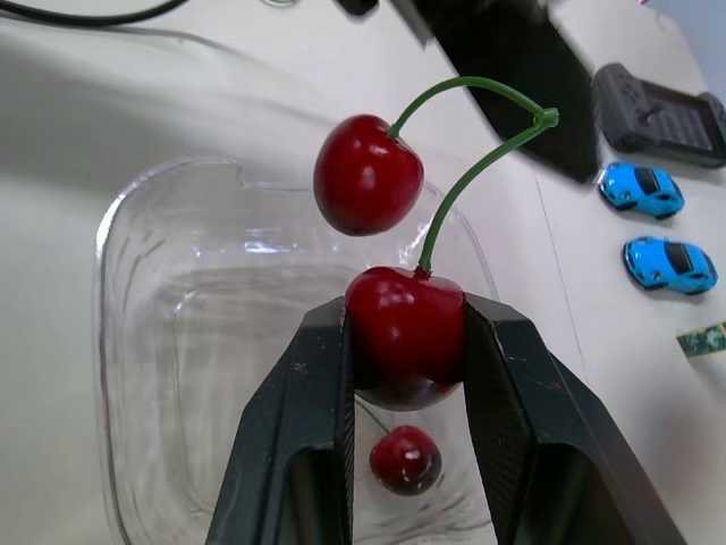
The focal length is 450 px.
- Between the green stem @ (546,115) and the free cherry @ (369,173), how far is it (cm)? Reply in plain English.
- Approximately 4.2 cm.
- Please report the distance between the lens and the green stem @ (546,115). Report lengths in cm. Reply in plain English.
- I'd estimate 9.6 cm.
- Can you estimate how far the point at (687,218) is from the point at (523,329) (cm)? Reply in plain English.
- About 47.6 cm, straight-line.
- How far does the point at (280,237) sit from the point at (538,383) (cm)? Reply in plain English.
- Close to 20.1 cm.
